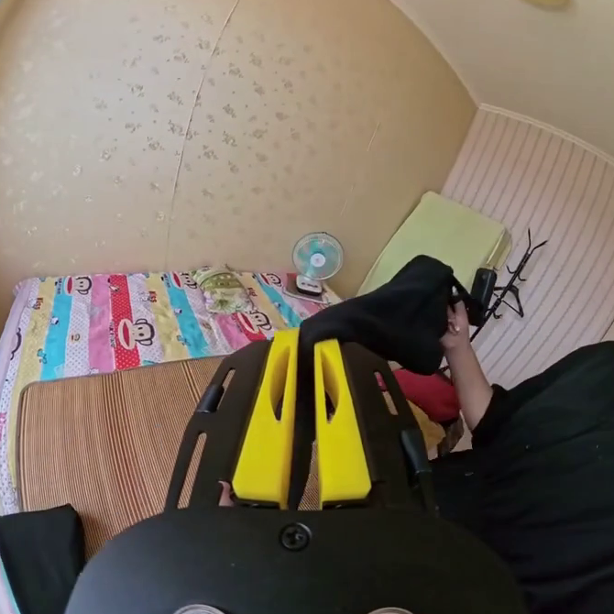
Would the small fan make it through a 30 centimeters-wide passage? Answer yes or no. no
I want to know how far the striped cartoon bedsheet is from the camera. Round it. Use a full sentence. From the viewpoint of this photo, the striped cartoon bedsheet is 137 centimeters away.
